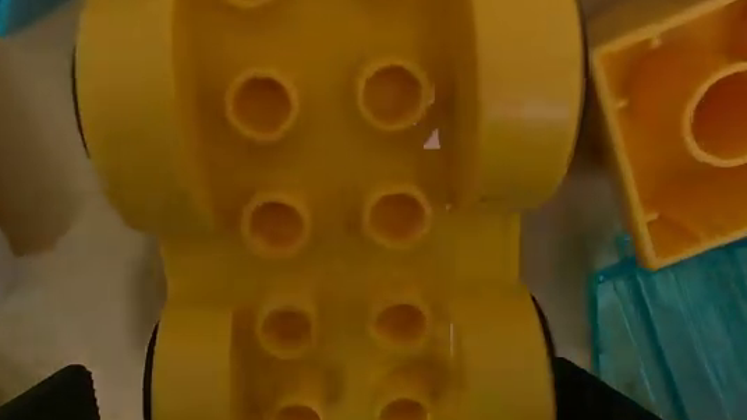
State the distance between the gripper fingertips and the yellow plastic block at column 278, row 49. 5.9 cm
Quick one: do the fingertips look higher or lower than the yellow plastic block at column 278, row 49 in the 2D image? lower
